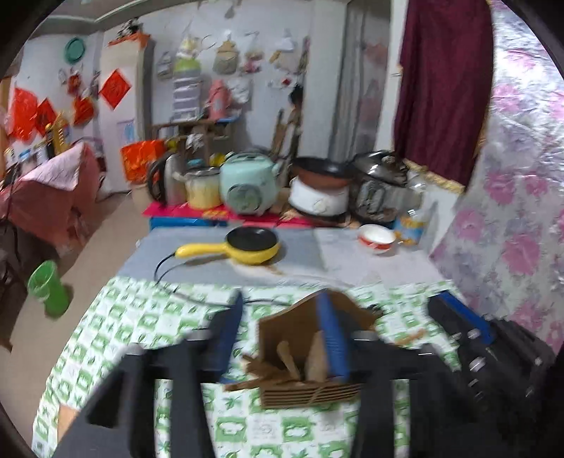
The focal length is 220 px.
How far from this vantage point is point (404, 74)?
2.111 ft

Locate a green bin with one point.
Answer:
[48, 286]

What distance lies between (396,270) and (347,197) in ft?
1.18

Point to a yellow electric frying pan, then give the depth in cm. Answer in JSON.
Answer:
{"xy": [251, 244], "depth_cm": 57.7}

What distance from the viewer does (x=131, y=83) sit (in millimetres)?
1258

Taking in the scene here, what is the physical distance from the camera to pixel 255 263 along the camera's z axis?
564 millimetres

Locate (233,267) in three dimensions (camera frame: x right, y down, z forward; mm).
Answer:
(-128, 73, 551)

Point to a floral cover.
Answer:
(511, 211)

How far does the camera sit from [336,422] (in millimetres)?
228

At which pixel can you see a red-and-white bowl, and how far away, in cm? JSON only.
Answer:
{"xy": [376, 237], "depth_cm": 63.1}

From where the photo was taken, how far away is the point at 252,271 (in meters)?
0.55

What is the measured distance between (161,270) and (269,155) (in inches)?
21.54

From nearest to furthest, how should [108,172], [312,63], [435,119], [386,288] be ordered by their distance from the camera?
[386,288] → [435,119] → [312,63] → [108,172]

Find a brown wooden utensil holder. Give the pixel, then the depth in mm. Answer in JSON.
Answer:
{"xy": [282, 327], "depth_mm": 220}

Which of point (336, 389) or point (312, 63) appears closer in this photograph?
point (336, 389)

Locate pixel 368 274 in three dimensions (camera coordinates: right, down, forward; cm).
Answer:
(23.3, 9.5, 55.4)

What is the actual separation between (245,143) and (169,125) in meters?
0.83

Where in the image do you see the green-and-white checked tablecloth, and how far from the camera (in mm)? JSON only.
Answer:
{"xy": [141, 317], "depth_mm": 360}

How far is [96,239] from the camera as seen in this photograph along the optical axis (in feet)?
4.25

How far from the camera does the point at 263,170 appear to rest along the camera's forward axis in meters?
0.71

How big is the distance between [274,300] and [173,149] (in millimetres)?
1862

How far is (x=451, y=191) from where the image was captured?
592 millimetres

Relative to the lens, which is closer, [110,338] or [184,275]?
[110,338]
